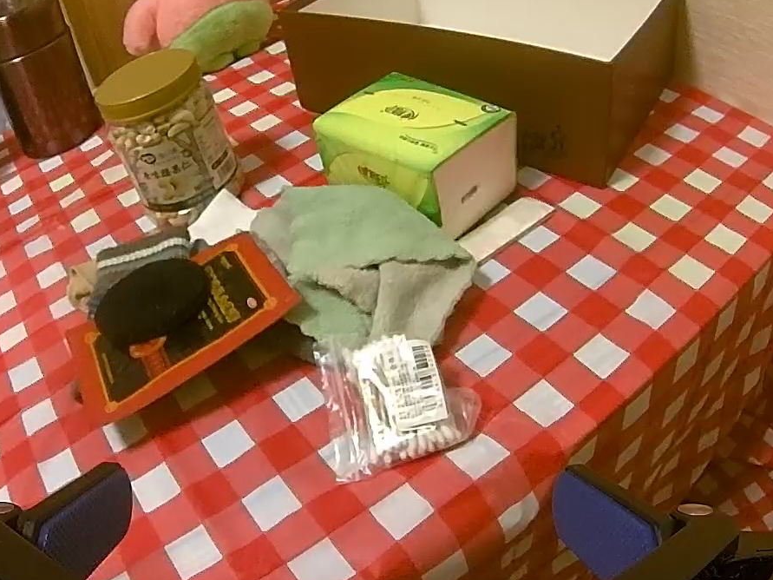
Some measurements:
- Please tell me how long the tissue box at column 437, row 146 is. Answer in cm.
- I'd put the tissue box at column 437, row 146 at 15.9 cm.
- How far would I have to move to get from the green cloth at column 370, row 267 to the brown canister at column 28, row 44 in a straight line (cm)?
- Around 51.1 cm.
